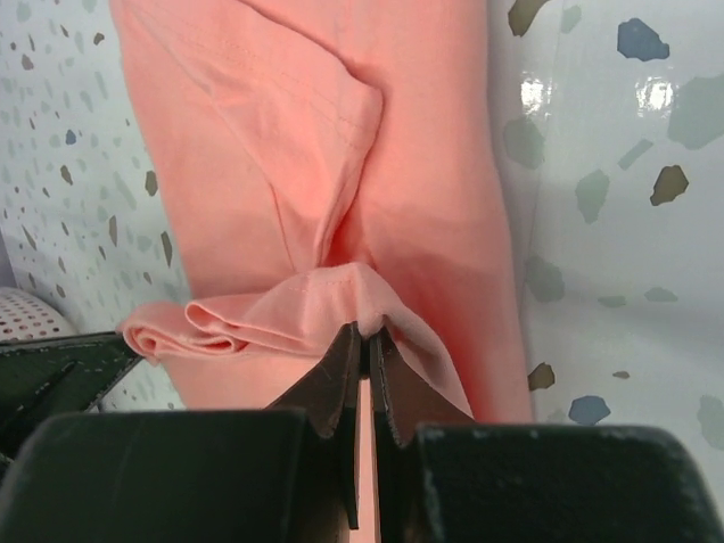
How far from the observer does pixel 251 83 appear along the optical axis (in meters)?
0.212

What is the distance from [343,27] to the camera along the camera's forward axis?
176 millimetres

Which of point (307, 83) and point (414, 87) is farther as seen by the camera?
point (307, 83)

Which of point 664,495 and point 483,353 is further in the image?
point 483,353

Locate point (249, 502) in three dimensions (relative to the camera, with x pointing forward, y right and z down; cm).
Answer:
(3.0, -0.8, 1.6)

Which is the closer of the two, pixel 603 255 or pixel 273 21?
pixel 603 255

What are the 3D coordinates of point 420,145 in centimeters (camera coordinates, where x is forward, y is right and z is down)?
(17.3, 2.3, -4.9)

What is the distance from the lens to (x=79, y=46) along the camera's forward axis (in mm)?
307

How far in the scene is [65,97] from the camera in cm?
33.8

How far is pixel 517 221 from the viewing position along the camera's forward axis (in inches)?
6.48

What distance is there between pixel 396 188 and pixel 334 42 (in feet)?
0.207

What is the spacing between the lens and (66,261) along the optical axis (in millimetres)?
429

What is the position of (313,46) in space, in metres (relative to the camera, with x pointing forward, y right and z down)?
(0.185, -0.020, -0.092)

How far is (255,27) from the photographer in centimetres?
19.9

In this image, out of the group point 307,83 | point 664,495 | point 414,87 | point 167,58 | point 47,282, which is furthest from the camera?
point 47,282

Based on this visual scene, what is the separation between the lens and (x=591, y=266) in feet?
0.504

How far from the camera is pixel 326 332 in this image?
0.162 meters

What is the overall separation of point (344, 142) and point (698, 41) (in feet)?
0.388

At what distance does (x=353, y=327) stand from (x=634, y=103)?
109 millimetres

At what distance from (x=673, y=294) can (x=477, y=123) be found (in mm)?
86

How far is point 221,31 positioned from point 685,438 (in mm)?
253

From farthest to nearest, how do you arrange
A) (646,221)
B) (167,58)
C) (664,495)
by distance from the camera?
(167,58) > (646,221) > (664,495)

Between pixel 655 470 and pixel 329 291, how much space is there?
5.38 inches
